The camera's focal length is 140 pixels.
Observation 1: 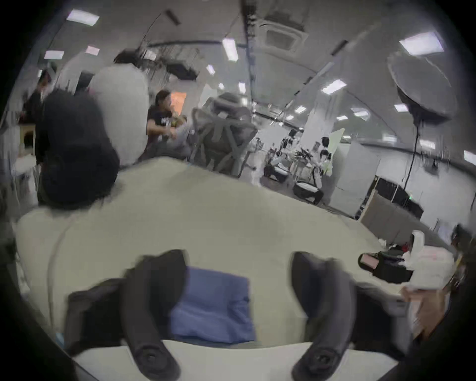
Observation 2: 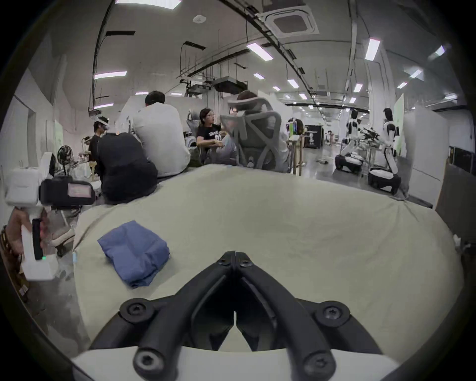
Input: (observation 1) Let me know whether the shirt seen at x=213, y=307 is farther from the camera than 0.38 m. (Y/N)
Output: N.
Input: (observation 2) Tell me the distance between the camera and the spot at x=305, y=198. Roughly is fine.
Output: It's roughly 0.6 m from the lens.
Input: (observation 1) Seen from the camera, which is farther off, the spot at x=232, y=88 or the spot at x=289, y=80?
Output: The farther one is the spot at x=232, y=88.
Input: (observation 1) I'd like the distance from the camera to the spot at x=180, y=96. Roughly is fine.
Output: The spot at x=180, y=96 sits about 5.3 m away.
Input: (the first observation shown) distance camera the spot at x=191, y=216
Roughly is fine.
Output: That's 0.5 m.
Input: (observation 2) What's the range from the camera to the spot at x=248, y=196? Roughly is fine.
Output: About 0.6 m.
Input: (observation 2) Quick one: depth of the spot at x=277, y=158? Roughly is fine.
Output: Depth: 1.1 m.
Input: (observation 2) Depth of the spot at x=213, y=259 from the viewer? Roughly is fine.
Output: I'd say 0.3 m.
